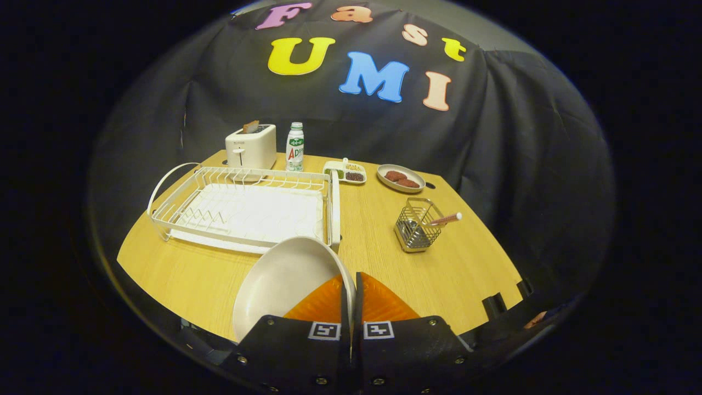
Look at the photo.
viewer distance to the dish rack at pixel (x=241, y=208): 14.4 inches
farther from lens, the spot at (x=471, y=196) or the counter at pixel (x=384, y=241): The spot at (x=471, y=196)
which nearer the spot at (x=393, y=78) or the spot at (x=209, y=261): The spot at (x=209, y=261)
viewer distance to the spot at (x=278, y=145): 31.8 inches
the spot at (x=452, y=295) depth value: 10.0 inches
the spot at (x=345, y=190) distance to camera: 22.1 inches
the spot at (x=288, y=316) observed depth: 3.0 inches
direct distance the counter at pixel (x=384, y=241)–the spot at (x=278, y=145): 30.1 inches
